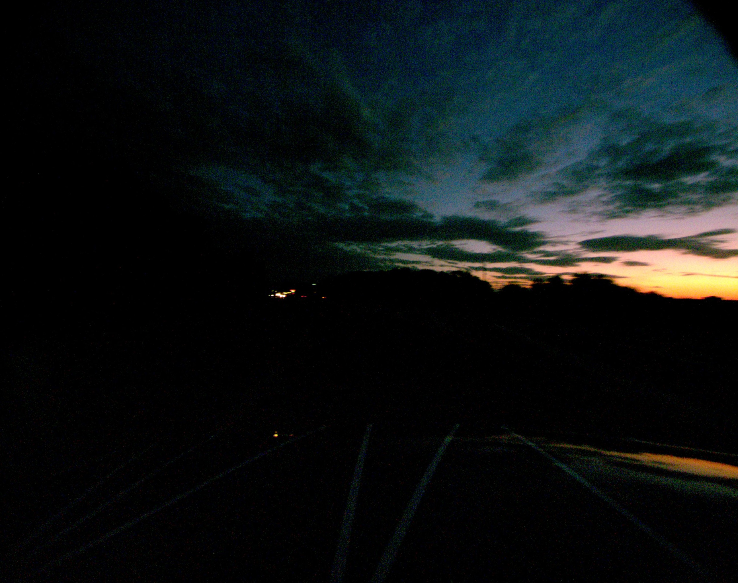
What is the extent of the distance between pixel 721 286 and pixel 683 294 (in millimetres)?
7228

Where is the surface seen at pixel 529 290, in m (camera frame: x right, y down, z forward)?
(39.69, -1.00, 64.85)

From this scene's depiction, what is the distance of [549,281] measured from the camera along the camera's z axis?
203ft

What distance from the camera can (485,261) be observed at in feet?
185

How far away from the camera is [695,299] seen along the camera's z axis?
7328cm

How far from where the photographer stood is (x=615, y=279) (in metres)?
64.2

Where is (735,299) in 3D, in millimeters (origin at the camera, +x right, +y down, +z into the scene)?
(97436, 1236, 69114)

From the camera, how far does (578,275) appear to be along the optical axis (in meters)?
60.7

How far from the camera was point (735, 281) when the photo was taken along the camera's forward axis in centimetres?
6917

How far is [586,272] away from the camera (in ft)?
194

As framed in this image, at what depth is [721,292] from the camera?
7060 cm

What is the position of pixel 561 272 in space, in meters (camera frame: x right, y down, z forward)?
(48.26, -5.60, 65.64)

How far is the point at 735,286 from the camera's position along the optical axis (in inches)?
2715

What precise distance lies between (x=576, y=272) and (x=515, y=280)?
12855 mm
